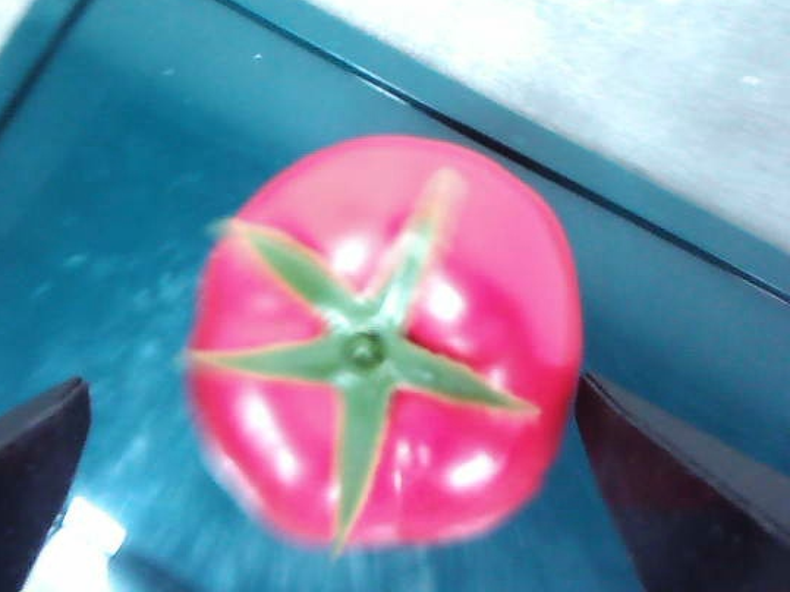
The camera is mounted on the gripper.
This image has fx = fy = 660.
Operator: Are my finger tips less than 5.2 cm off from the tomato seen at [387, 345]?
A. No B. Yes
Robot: B
